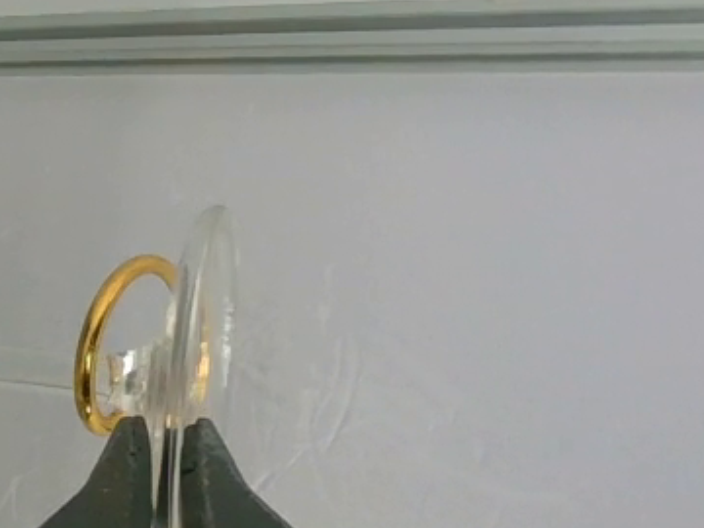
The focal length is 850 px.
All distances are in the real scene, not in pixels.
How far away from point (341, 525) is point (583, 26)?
0.954ft

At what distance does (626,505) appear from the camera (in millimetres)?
420

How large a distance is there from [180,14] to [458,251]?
229 millimetres

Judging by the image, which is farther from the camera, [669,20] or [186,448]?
[669,20]

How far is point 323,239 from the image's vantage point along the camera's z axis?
49.3 cm

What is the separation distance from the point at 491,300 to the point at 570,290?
0.038 metres

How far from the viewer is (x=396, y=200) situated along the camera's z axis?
49.4cm

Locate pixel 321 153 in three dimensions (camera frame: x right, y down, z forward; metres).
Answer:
(-0.020, -0.065, 0.512)

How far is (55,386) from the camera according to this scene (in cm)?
48.4

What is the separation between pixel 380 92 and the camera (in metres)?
0.520

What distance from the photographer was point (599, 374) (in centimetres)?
44.3

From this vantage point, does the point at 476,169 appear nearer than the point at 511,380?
No

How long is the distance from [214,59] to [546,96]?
0.650ft

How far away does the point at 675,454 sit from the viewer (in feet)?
1.394

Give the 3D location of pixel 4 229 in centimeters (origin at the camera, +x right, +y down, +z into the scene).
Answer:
(-22.8, -2.4, 52.9)

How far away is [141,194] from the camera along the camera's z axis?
52.3 cm

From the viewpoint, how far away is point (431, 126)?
50.7 centimetres

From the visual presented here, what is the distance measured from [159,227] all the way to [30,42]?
17.2 cm

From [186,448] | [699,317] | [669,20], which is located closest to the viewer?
[186,448]

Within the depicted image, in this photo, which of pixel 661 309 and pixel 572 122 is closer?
pixel 661 309

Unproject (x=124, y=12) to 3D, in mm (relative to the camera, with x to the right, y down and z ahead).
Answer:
(-148, -163, 543)

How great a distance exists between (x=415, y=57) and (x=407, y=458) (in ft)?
0.755

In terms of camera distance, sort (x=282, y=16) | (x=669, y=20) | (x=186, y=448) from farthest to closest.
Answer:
(x=282, y=16) → (x=669, y=20) → (x=186, y=448)
